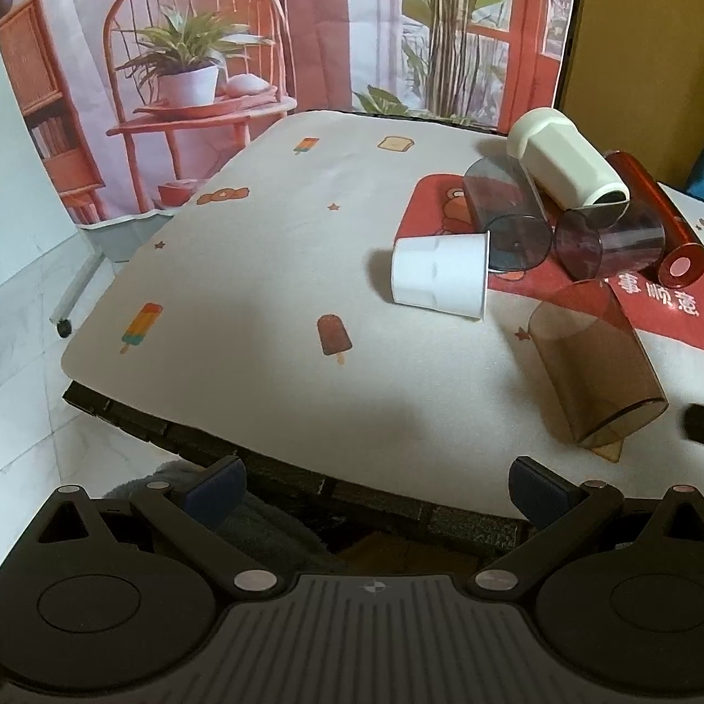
Q1. After a horizontal flip of the image, would the white paper cup located at (440, 277) sit on the left side of the red cup located at (668, 218)?
A: yes
B: no
A1. B: no

Q2. In this photo, which edge of the white paper cup located at (440, 277) faces toward the red cup located at (668, 218): right or left?
A: right
B: left
A2. A: right

Q3. If the image were mirrored left to right before planning, on which side, right or left, would the cream cup located at (566, 156) appear?
A: left
B: right
A3. A: left

